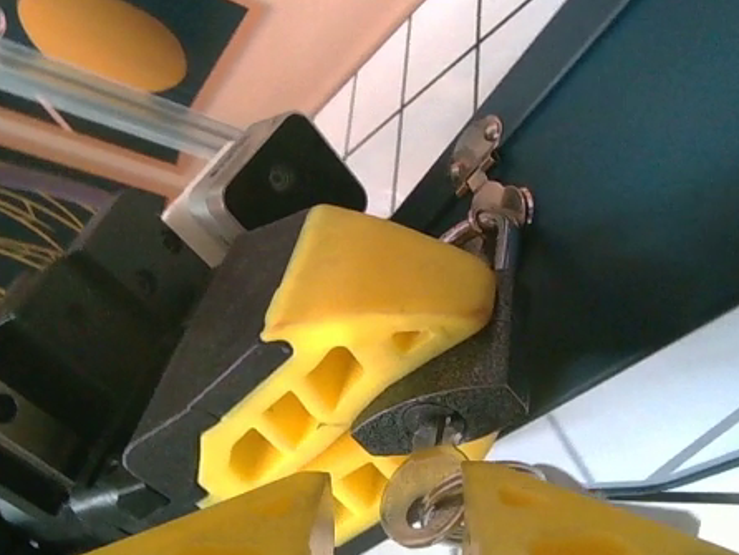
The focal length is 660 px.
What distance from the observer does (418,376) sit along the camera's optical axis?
11.1 centimetres

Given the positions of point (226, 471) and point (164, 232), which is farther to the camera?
point (164, 232)

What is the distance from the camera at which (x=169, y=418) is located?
0.113m

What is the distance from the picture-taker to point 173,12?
2.164ft

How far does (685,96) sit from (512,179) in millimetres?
42

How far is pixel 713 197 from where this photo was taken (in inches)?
4.04

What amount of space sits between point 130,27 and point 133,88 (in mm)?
111

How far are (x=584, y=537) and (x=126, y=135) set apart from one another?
829 mm

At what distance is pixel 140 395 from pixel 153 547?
7.7 cm

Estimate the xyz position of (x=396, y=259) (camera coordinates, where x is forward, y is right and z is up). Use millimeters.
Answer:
(116, 5, 3)

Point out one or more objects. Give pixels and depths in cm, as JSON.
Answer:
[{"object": "blue-grey box", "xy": [708, 90], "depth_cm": 10.4}, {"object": "hasp", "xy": [481, 164], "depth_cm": 14.9}, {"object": "padlock", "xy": [464, 355], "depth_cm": 10.8}, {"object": "key", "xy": [426, 497], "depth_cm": 10.0}]

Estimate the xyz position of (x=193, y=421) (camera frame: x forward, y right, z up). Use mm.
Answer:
(112, -30, -25)

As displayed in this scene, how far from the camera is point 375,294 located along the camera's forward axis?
109 mm

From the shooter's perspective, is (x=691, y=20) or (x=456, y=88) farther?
(x=456, y=88)

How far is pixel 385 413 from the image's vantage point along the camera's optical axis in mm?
111

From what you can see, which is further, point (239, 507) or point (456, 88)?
point (456, 88)

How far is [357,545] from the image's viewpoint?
135 millimetres

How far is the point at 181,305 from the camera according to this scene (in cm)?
15.8
